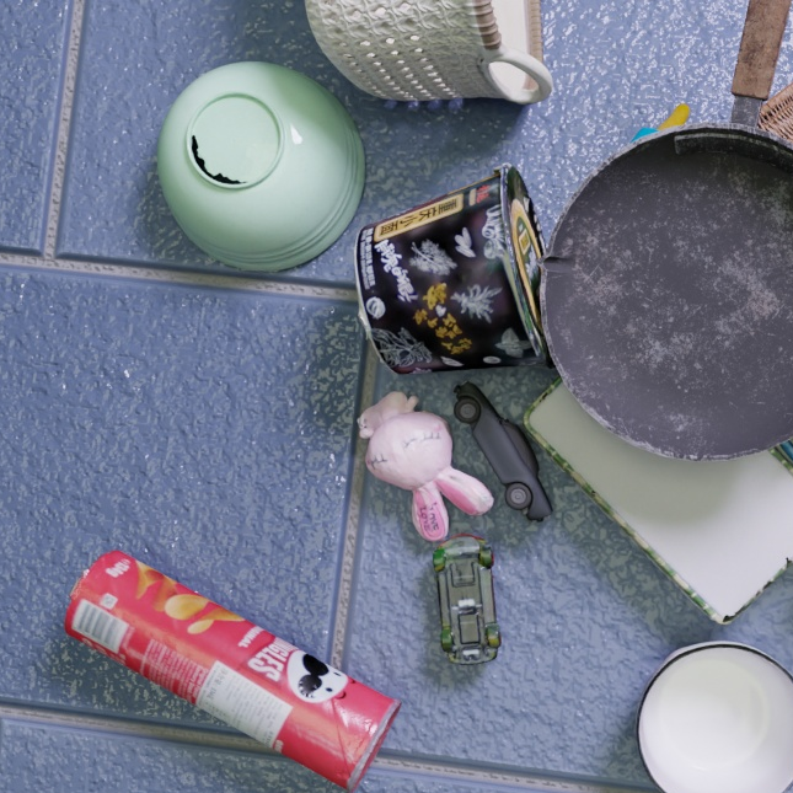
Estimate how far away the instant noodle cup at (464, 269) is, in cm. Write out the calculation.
Endpoints: (503, 165), (503, 366)
Actual span ≈ 13.5 cm
Span in the image = 366 − 165 = 201 px
Focal length ≈ 1130 px
Depth = focal length × actual span / span in the image = 1130 × 13.5 / 201 = 75.9 cm
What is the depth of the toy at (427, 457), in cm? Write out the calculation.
Endpoints: (365, 409), (448, 535)
Actual span ≈ 10.6 cm
Span in the image = √((448 − 365)² + (535 − 409)²) = 151 px
Depth = focal length × actual span / span in the image = 1130 × 10.6 / 151 = 79.3 cm
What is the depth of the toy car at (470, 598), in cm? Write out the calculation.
Endpoints: (460, 534), (473, 663)
Actual span ≈ 9.2 cm
Span in the image = √((473 − 460)² + (663 − 534)²) = 130 px
Depth = focal length × actual span / span in the image = 1130 × 9.2 / 130 = 80.0 cm
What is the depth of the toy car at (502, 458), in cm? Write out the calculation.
Endpoints: (464, 382), (544, 518)
Actual span ≈ 11.1 cm
Span in the image = √((544 − 464)² + (518 − 382)²) = 158 px
Depth = focal length × actual span / span in the image = 1130 × 11.1 / 158 = 79.4 cm
